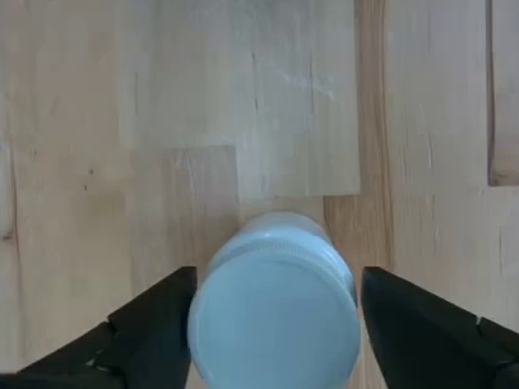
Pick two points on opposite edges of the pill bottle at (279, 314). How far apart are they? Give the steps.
Physical size: about 3.4 cm
Edges: (189, 314), (357, 314)
Size in pixels = 357 - 189 = 168 px
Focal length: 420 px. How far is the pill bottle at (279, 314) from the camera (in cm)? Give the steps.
Depth = focal length * physical size / size in pixels = 420 * 3.4 / 168 = 8.5 cm
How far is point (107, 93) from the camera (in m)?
0.155
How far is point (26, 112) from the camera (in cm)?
15.8
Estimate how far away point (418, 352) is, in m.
0.078
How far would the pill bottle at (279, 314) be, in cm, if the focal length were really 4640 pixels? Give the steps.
Depth = focal length * physical size / size in pixels = 4640 * 3.4 / 168 = 93.9 cm
